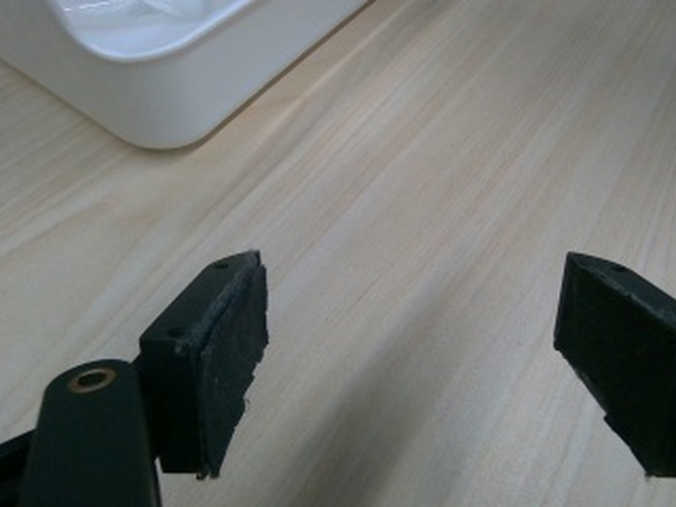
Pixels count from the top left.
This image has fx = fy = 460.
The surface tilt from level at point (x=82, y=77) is 87°.
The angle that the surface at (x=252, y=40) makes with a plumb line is 4°.
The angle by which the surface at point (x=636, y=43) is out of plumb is 90°.
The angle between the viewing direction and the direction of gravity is 28°.
